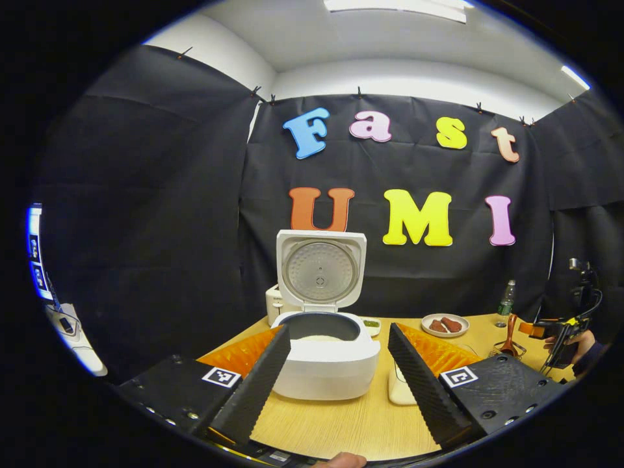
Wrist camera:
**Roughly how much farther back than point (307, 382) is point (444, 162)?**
About 596 mm

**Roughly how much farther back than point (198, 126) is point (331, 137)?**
About 273 mm

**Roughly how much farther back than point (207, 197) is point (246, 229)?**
About 196 mm

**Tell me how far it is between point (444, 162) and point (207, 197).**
About 1201 mm

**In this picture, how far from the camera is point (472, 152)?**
About 812 mm

